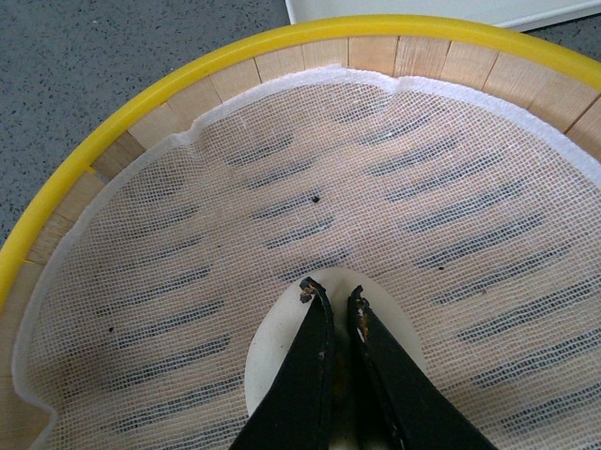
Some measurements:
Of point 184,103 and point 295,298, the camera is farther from point 184,103.
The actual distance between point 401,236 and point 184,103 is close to 9.2 cm.
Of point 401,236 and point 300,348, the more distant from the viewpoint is point 401,236.
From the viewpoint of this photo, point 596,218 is 12.1 cm away.
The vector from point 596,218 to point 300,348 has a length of 11.0 cm.
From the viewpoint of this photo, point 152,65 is 22.3 cm away.
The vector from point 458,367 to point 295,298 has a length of 5.9 cm.
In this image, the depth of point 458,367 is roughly 11.7 cm.
